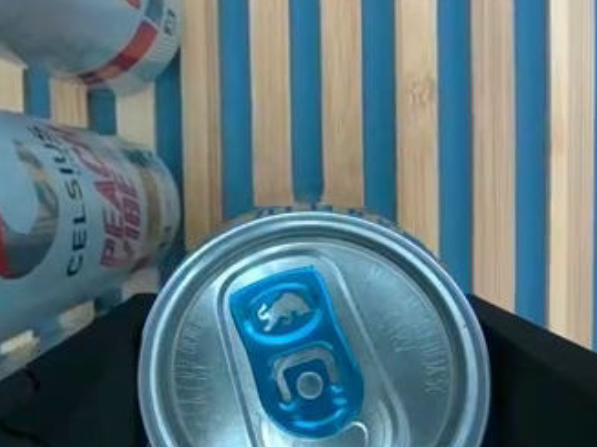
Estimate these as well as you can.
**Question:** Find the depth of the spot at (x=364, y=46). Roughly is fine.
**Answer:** 0.22 m

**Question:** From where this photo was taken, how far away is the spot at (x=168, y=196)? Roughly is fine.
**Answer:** 0.21 m

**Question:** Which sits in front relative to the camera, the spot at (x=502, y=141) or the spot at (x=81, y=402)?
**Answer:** the spot at (x=81, y=402)

